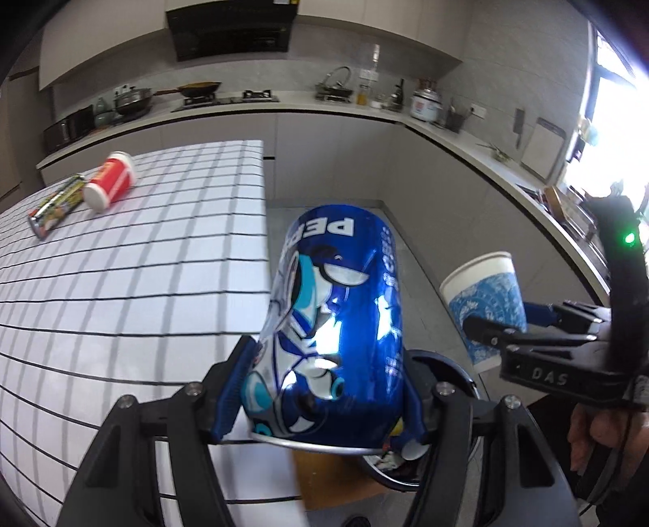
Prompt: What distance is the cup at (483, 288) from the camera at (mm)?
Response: Approximately 145 mm.

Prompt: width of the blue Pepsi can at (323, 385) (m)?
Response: Approximately 0.054 m.

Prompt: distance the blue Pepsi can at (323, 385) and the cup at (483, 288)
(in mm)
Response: Approximately 137 mm.

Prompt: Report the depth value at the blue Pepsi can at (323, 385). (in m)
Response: Approximately 0.074 m.

